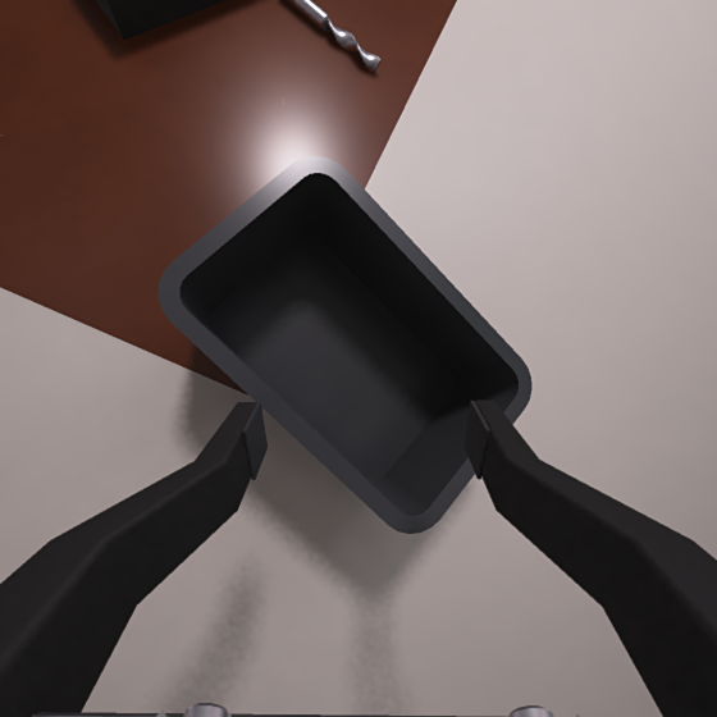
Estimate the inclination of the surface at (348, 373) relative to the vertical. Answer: 90 degrees
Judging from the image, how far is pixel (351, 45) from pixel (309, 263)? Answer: 16.7 centimeters
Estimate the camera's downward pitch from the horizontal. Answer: 76 degrees
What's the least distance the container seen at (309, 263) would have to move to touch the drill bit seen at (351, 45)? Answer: 13.1 centimeters
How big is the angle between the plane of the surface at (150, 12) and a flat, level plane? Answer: 90 degrees
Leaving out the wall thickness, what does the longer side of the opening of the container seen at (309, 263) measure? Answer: 15.2 centimeters
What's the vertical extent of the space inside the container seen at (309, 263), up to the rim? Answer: 6.6 centimeters
